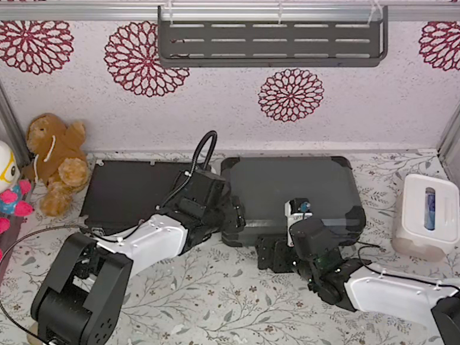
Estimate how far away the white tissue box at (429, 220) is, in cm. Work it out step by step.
Opposite edges: (422, 261), (436, 178)
True size ≈ 20.6 cm
Size in pixels = sqrt((436 - 422)^2 + (261 - 178)^2) = 84 px
Focal length ≈ 440 px
Depth = focal length * true size / size in pixels = 440 * 20.6 / 84 = 107.9 cm
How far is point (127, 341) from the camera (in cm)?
90.3
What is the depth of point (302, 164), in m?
1.078
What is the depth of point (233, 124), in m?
1.224
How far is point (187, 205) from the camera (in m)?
0.795
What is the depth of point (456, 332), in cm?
48.7
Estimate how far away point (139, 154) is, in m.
1.242
